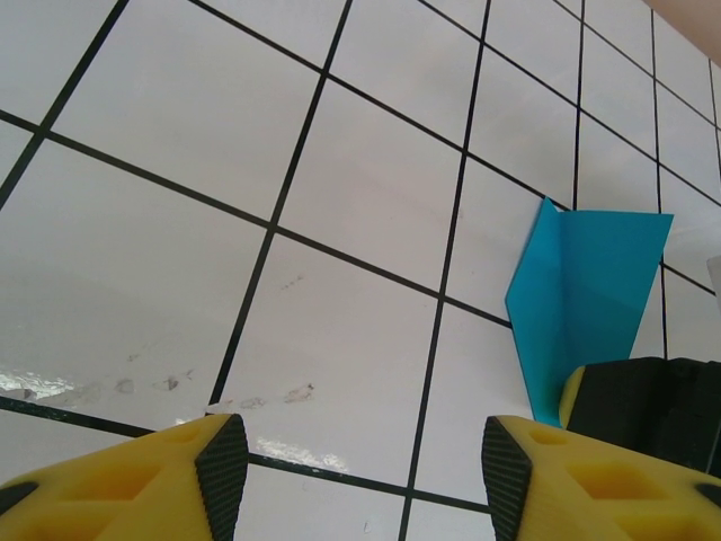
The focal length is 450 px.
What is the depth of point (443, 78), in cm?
29.2
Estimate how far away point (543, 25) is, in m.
0.363
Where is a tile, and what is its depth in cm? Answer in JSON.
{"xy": [159, 102], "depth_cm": 20.3}
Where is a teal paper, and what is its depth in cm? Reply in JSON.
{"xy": [577, 298], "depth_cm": 28.6}
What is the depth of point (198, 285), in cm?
19.1
